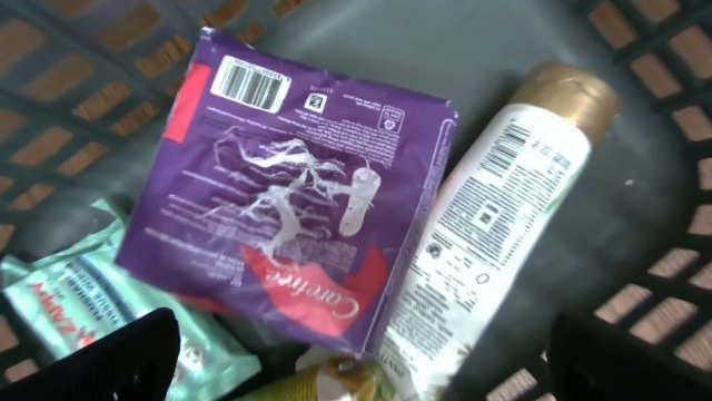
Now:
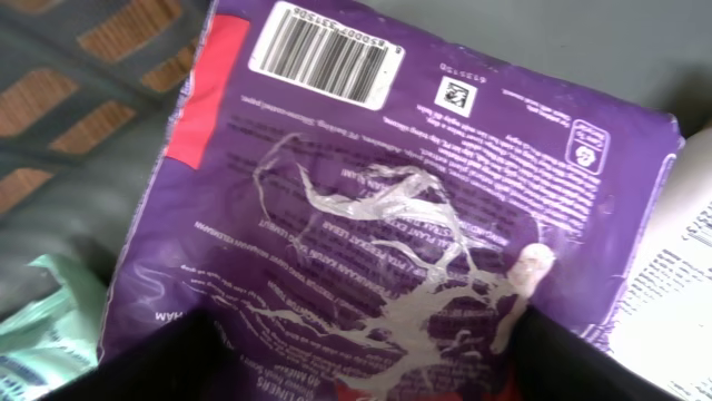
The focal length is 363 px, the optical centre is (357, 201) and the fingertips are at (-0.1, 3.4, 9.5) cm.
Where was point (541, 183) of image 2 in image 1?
[363, 140]
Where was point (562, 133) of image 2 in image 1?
[376, 114]
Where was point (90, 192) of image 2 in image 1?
[127, 162]
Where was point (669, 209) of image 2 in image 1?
[471, 152]
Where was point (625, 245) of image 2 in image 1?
[422, 169]
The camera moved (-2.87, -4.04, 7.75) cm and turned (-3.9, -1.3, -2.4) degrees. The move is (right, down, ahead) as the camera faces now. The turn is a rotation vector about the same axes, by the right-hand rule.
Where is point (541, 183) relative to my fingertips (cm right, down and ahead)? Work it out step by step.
Same point in image 1: (363, 140)
Lens distortion: small
Without the rotation = (363, 140) rotated by (3.9, 1.3, 2.4) degrees = (374, 115)
Shift in x = 374 - 541 = -167 px
Pixels from centre = 374 - 357 = 17 px
Depth = (focal length * move right - pixels from centre * move ahead) / shift = (363 * (-2.87) - 17 * 7.75) / (-167) = (-1041.81 - 131.75) / (-167) = -1173.56 / (-167) = 7.0 cm
Right of the camera = (x - centre x) * depth / focal length = (541 - 357) * 7.0 / 363 = 3.5 cm
Down from the camera = (y - centre y) * depth / focal length = (183 - 201) * 7.0 / 363 = -0.3 cm
Offset = (right, down, depth) - fingertips = (3.5, -0.3, 7.0) - (-0.1, 3.4, 9.5) = (3.6, -3.7, -2.5) cm
Between the fingers? no
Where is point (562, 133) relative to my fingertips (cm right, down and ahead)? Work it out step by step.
Same point in image 1: (376, 114)
Lens distortion: small
Without the rotation = (376, 114) rotated by (3.9, 1.3, 2.4) degrees = (389, 88)
Shift in x = 389 - 562 = -173 px
Pixels from centre = 389 - 357 = 32 px
Depth = (focal length * move right - pixels from centre * move ahead) / shift = (363 * (-2.87) - 32 * 7.75) / (-173) = (-1041.81 - 248) / (-173) = -1289.81 / (-173) = 7.5 cm
Right of the camera = (x - centre x) * depth / focal length = (562 - 357) * 7.5 / 363 = 4.2 cm
Down from the camera = (y - centre y) * depth / focal length = (133 - 201) * 7.5 / 363 = -1.4 cm
Offset = (right, down, depth) - fingertips = (4.2, -1.4, 7.5) - (-0.1, 3.4, 9.5) = (4.3, -4.8, -2.0) cm
Between the fingers? no
